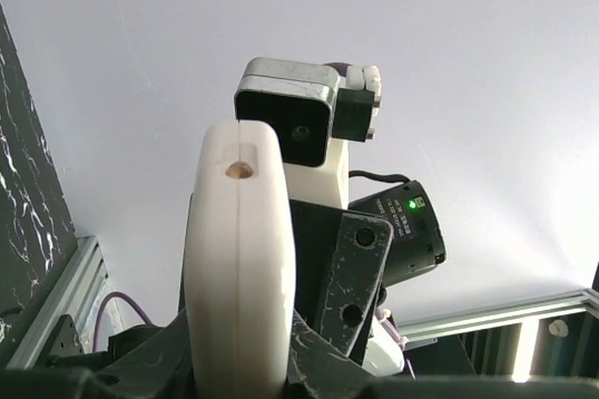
**What is the current distance between the fingertips and the remote @ (237, 229), in centimeters? Tell me briefly.**
Distance is 8.9 cm.

